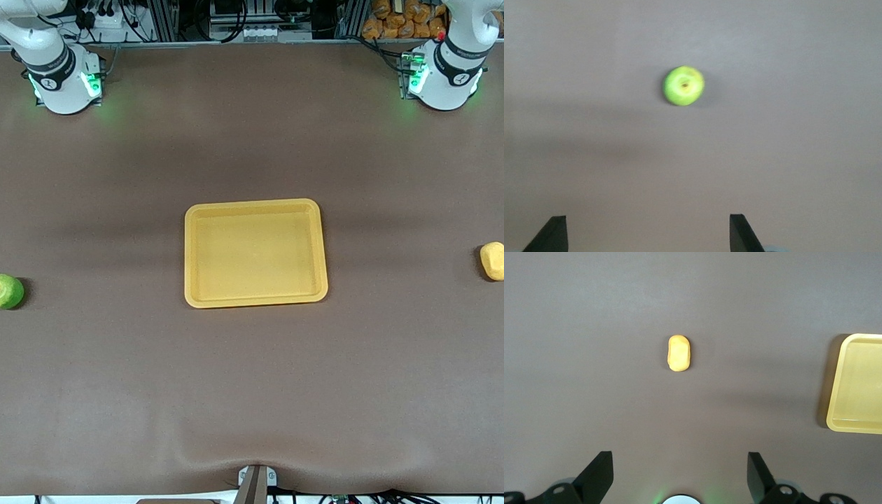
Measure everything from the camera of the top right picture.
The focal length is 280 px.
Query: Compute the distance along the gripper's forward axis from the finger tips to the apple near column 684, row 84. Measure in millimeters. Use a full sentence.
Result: Measured along the approach axis, the fingertips are short of the apple near column 684, row 84 by 380 millimeters.
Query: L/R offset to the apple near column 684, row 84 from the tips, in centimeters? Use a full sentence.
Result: The arm's lateral step to align the jaws with the apple near column 684, row 84 is 4.7 centimeters to the right.
